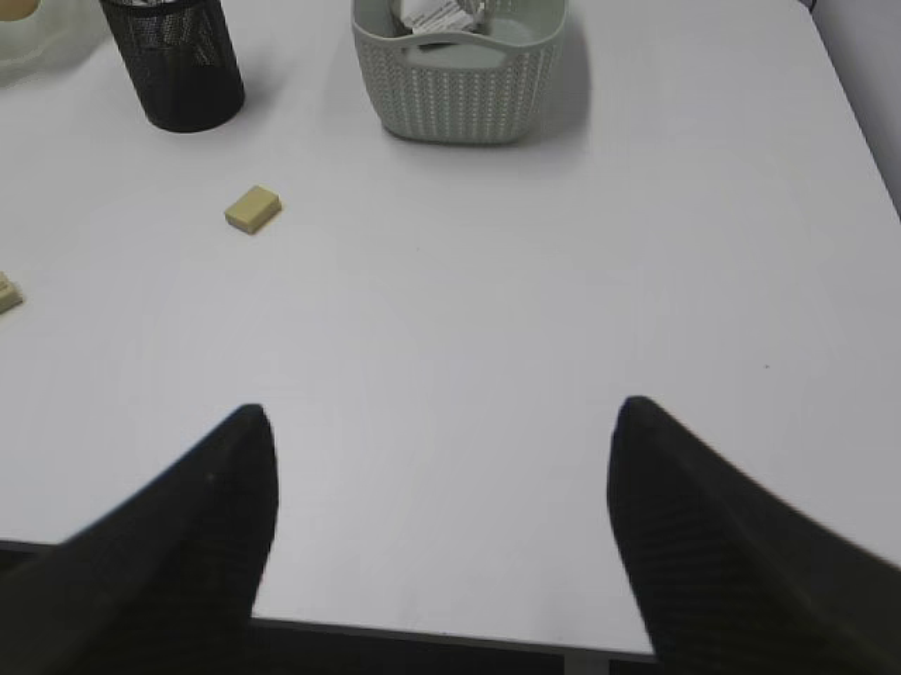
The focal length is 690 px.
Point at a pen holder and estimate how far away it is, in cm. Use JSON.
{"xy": [172, 63], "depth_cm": 49.4}
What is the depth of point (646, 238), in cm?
46.0
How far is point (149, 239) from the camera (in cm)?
46.3
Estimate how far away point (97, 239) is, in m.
0.463
